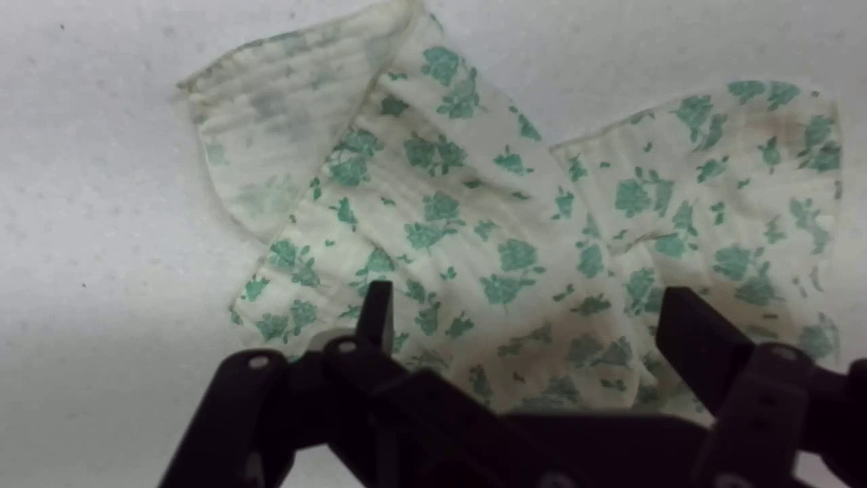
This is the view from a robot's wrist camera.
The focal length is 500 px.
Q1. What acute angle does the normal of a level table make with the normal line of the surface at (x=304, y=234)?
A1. 5 degrees

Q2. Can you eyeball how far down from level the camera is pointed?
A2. 70 degrees

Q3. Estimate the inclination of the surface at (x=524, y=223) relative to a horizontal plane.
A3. 26 degrees

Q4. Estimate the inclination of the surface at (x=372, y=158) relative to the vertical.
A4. 74 degrees

